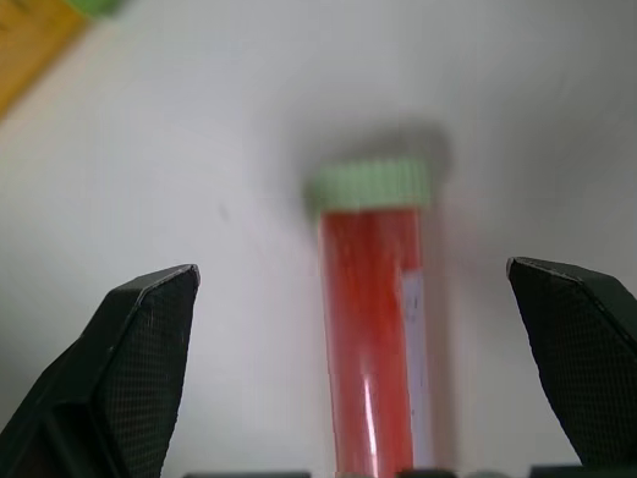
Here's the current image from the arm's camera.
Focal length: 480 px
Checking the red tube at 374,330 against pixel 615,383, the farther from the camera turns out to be the red tube at 374,330.
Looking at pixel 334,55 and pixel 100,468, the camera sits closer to pixel 100,468.
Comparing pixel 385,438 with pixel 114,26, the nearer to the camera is pixel 385,438.
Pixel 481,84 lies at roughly 6 in from the camera.
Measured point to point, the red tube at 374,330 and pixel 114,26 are 5 in apart.
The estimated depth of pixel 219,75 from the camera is 6 in.
